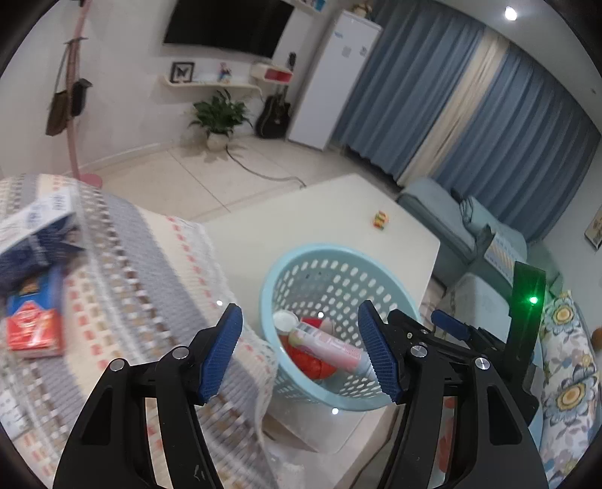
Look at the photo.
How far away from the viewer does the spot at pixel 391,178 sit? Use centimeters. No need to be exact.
248
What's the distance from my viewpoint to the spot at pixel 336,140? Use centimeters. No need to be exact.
258
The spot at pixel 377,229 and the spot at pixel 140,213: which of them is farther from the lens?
spot at pixel 377,229
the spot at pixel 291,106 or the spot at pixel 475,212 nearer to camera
spot at pixel 475,212
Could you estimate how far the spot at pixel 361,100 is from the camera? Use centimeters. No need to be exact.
215
